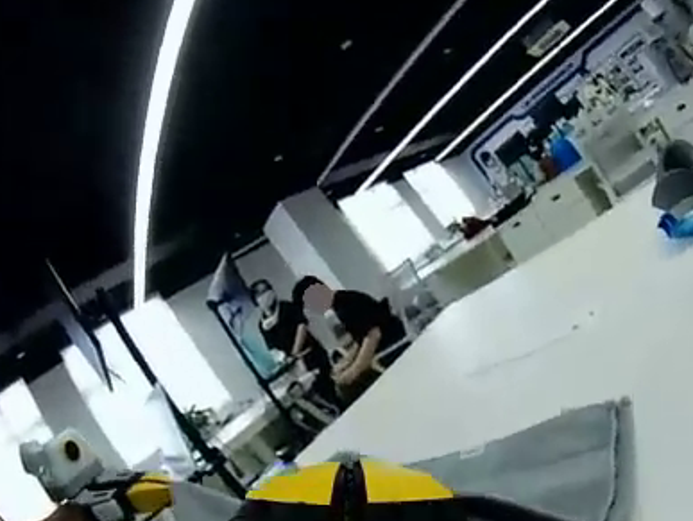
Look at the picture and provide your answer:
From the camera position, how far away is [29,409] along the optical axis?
3.07 metres

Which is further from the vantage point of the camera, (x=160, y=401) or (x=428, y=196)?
(x=428, y=196)

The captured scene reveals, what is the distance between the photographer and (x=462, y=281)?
130.18 inches

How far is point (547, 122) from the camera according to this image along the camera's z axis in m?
5.08

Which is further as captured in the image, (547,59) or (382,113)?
(547,59)

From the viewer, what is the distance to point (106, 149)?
7.834 feet

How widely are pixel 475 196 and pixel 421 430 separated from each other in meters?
5.63

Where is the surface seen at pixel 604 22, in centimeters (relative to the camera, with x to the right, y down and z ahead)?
(440.4, -420.9, 438.7)

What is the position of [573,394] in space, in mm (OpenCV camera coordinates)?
(254, 143, 347)

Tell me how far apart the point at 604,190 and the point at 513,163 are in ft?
11.19

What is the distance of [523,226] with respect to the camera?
265.2cm

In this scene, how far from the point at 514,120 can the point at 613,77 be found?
1999 millimetres

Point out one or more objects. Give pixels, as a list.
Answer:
- towel (550,475)

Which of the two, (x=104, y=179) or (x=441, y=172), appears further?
(x=441, y=172)

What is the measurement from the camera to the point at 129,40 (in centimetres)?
175.4

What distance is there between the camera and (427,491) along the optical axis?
0.263ft

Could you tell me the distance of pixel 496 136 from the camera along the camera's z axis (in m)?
5.70

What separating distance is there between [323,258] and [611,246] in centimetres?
422.4
